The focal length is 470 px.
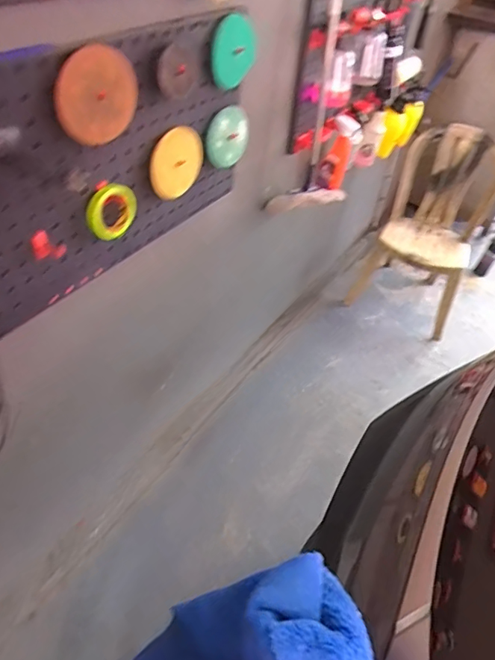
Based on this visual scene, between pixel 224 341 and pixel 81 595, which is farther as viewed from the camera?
pixel 224 341

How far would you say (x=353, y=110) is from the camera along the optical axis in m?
1.58

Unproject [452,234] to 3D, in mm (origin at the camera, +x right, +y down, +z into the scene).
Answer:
(911, -426, 2072)

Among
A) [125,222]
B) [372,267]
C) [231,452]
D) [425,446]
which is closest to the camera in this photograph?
[425,446]

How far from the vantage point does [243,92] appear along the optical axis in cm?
115.0

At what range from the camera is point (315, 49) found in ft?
4.08

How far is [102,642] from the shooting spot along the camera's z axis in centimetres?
128.9

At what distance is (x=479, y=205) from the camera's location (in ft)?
6.68

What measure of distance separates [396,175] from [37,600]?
2182 millimetres

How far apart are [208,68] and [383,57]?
0.82 meters

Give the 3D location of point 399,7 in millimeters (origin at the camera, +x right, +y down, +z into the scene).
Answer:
(502, -1060, 1484)

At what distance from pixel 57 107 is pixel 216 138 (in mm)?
444

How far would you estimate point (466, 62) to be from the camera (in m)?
2.25

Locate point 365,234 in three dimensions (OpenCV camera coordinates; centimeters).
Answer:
(64.8, -52.9, 255.3)

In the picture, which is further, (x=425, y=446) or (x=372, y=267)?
(x=372, y=267)

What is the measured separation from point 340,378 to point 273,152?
973 millimetres

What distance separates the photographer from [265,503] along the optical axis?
1.58 metres

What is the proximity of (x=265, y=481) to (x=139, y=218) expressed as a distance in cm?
102.6

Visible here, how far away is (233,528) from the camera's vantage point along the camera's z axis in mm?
1540

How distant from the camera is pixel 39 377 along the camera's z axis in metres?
0.99

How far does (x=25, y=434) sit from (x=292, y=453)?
919 millimetres

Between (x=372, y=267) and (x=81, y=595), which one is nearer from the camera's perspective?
(x=81, y=595)

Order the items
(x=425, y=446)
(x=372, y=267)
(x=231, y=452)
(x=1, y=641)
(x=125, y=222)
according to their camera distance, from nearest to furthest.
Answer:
(x=425, y=446), (x=125, y=222), (x=1, y=641), (x=231, y=452), (x=372, y=267)
